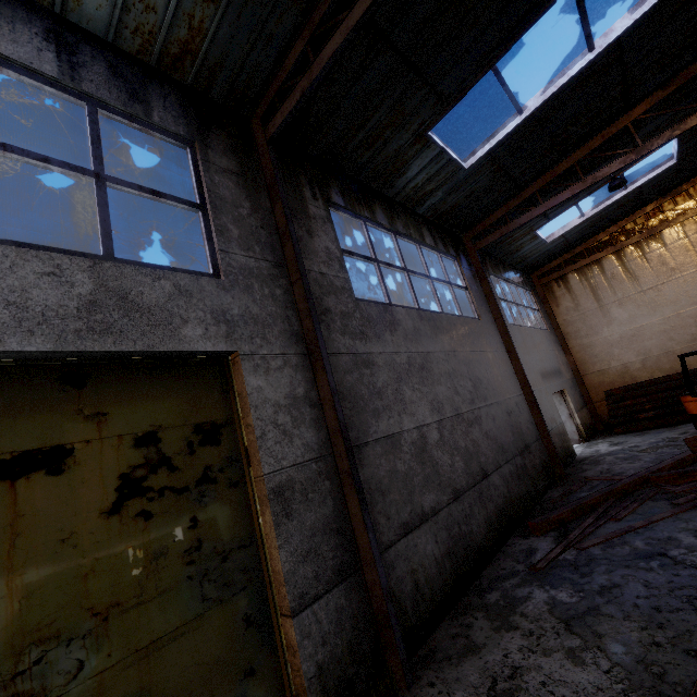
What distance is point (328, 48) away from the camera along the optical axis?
4469 millimetres

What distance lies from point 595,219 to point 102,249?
1682cm

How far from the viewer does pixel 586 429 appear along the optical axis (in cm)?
1421

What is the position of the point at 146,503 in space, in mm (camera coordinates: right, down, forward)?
(-1747, 1342, 3014)

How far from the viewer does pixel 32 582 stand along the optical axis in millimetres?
2395

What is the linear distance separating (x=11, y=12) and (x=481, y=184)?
9177 millimetres

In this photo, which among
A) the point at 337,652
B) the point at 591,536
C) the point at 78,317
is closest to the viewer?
the point at 78,317

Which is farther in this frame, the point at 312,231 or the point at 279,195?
the point at 312,231

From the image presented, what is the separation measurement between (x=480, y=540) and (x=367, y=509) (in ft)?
10.2

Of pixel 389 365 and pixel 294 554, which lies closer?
pixel 294 554

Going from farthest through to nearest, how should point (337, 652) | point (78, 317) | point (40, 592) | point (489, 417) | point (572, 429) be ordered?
point (572, 429) → point (489, 417) → point (337, 652) → point (78, 317) → point (40, 592)

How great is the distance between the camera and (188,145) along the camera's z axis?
463 cm

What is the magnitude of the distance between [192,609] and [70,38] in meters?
6.00

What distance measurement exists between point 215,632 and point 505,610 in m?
3.68

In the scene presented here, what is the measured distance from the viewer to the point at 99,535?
2727 millimetres

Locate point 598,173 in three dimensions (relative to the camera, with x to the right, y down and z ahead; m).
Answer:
(6.54, -4.57, 9.12)

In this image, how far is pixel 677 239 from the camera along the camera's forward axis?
14.0m

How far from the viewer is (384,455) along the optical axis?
5.06 metres

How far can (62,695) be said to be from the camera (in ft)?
7.58

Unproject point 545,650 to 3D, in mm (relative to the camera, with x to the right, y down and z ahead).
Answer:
(2077, 3193, 3682)

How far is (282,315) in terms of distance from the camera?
463 cm

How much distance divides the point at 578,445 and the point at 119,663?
15.5m

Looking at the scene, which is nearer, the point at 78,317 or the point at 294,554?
the point at 78,317
